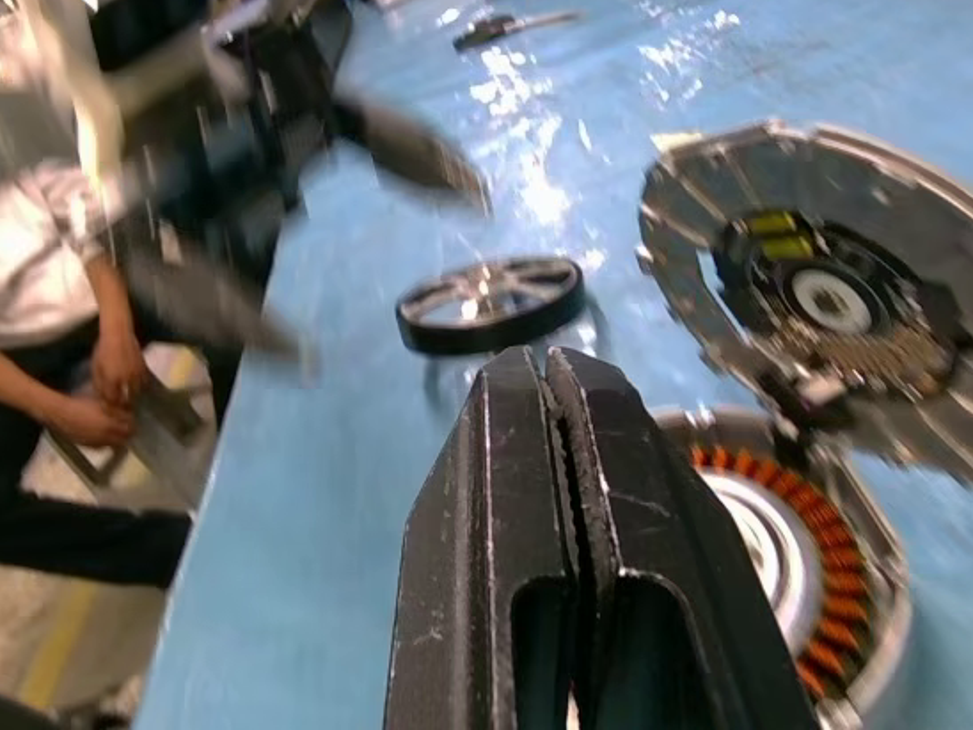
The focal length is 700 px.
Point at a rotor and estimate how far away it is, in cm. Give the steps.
Position in the image: (487, 302)
Edges: (398, 329), (583, 283)
Size in pixels = √((583 - 398)² + (329 - 283)²) = 191 px
Real size ≈ 7.9 cm
Depth = focal length · real size / size in pixels = 700 · 7.9 / 191 = 29.0 cm
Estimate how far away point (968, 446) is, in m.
0.139
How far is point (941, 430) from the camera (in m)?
0.143
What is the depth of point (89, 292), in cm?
114.3
